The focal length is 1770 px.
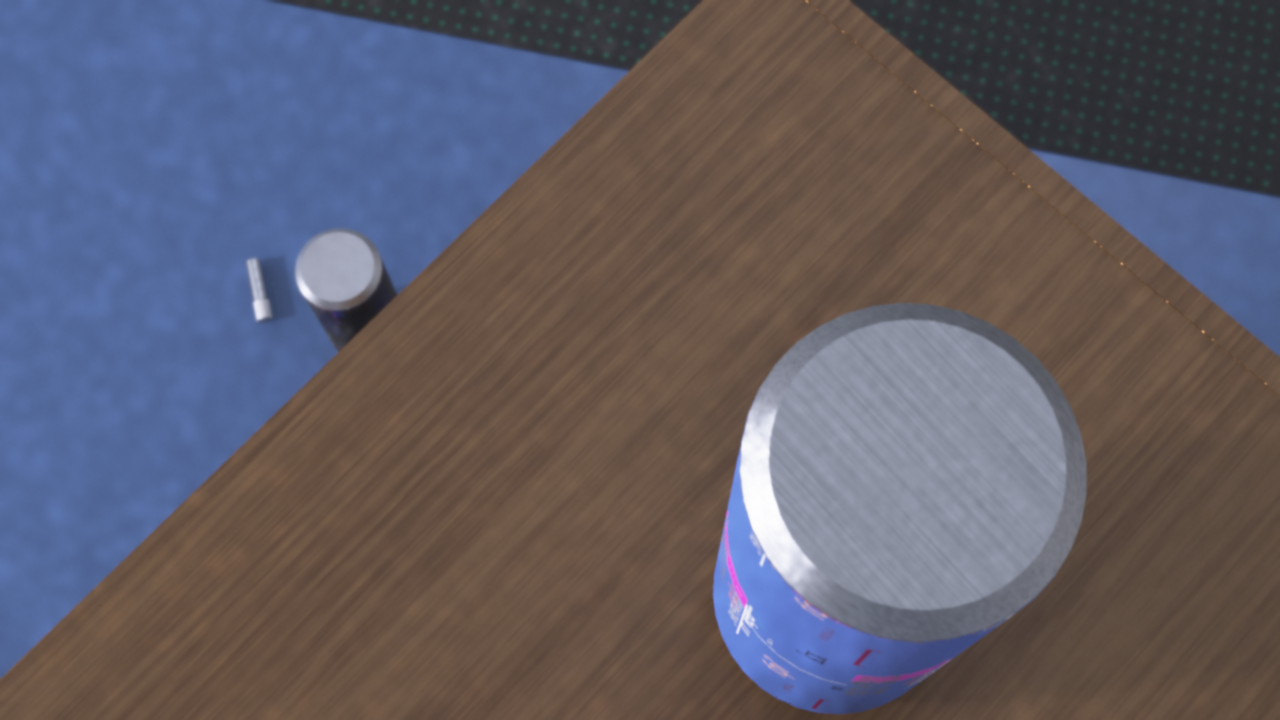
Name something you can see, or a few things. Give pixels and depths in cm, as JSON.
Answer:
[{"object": "battery", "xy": [259, 290], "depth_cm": 120.9}]

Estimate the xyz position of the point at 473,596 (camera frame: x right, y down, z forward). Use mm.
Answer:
(-37, 53, 397)

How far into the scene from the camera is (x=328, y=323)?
1.114 metres

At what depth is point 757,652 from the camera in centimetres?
34.8

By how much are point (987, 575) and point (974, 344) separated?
0.036m

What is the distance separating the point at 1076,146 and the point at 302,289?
1.420 metres

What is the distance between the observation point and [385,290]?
110.7cm

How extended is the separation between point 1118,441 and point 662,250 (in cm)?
11.4

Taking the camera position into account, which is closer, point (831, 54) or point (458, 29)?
point (831, 54)

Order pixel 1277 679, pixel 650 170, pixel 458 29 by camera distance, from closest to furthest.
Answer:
pixel 1277 679 → pixel 650 170 → pixel 458 29

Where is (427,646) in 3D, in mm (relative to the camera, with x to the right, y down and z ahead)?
(-47, 64, 394)

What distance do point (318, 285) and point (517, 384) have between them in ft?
2.269

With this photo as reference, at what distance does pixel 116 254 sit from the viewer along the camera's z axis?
4.030 feet

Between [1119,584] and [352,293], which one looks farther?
[352,293]

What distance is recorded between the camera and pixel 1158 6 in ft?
7.583

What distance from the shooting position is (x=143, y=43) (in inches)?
50.12

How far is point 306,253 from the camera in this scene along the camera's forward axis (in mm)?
1085

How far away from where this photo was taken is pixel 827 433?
0.269 m
